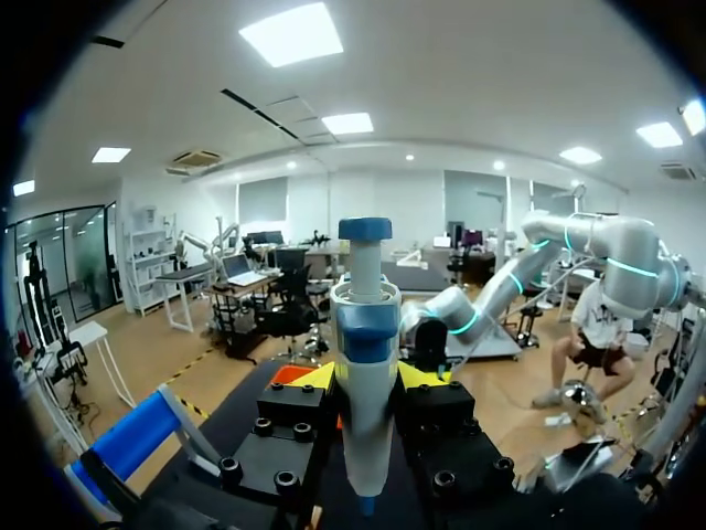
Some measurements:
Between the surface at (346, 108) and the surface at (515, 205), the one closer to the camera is the surface at (346, 108).
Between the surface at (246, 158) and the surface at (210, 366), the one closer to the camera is the surface at (210, 366).
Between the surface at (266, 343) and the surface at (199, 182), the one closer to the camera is the surface at (266, 343).
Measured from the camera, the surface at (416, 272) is 236 centimeters away.
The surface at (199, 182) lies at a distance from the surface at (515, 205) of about 758 centimeters.
